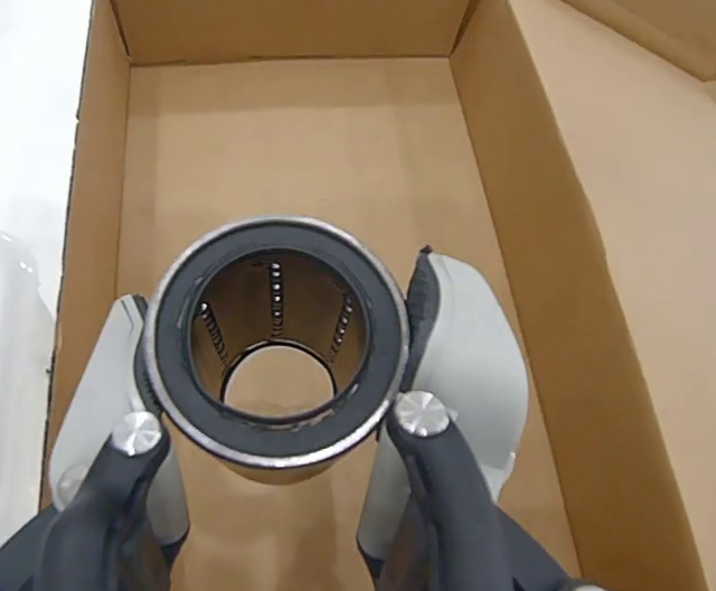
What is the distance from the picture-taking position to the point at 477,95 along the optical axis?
0.32 m

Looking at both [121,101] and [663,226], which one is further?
[121,101]

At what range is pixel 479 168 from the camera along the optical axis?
1.037 ft

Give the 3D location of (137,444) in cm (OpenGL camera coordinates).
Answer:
(-3.6, -2.4, -8.3)

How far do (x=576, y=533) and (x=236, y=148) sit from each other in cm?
25.9

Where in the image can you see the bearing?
(280, 354)

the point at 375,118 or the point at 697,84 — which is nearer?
the point at 375,118

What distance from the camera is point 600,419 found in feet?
0.74

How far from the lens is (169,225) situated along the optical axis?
27.7 cm

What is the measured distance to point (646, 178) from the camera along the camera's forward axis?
0.27m

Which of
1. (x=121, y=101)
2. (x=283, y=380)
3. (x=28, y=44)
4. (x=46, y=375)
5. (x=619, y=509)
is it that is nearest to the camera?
(x=46, y=375)

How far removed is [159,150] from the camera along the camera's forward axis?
0.968 feet

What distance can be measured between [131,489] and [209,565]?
0.17 meters

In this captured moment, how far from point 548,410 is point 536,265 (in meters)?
0.07

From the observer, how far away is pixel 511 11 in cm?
28.2

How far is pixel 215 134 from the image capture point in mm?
305

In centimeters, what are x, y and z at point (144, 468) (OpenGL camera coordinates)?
(-3.3, -2.7, -8.0)

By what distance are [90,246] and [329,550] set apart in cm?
16.6
